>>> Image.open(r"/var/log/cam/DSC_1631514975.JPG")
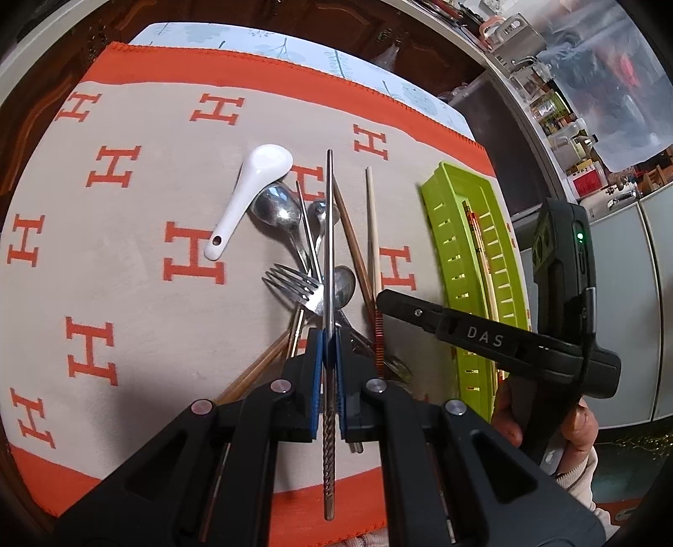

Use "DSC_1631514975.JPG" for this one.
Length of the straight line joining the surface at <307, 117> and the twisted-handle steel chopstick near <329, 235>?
~7.1 inches
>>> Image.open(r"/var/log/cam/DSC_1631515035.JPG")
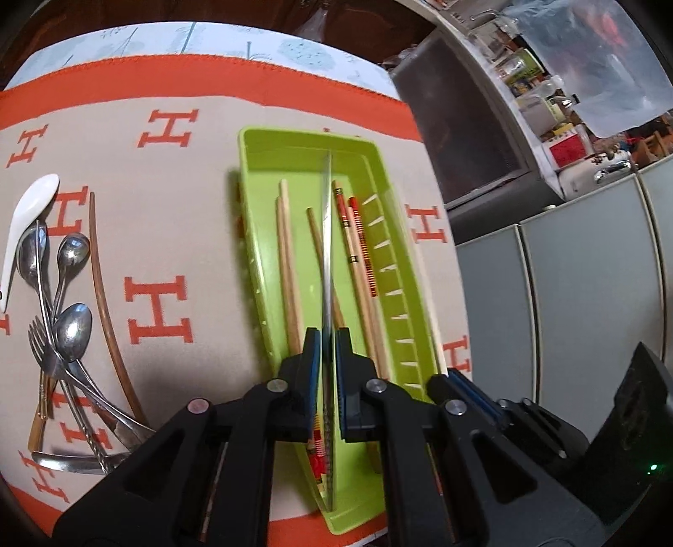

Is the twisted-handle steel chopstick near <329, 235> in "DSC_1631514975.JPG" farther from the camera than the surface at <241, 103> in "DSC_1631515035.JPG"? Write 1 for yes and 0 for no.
0
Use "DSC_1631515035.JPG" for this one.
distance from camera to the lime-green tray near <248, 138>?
~6.3 inches
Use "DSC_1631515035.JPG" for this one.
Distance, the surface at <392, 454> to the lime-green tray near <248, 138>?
~7.4 inches
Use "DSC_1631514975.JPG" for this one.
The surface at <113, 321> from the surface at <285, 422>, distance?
~5.9 inches
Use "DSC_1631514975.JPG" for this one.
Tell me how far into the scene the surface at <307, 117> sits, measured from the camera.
~9.9 inches
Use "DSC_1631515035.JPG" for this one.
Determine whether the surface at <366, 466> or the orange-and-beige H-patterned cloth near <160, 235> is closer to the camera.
The orange-and-beige H-patterned cloth near <160, 235>
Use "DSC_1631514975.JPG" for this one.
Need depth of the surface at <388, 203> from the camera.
~10.3 inches
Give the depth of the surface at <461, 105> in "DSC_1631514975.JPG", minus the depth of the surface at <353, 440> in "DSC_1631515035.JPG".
28.1 inches
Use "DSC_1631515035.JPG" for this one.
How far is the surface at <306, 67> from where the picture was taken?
~10.6 inches
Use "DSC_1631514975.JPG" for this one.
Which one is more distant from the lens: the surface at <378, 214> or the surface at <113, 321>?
The surface at <378, 214>
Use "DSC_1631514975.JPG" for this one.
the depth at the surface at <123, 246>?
~5.7 inches
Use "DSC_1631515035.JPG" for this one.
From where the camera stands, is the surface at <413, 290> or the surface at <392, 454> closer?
The surface at <392, 454>
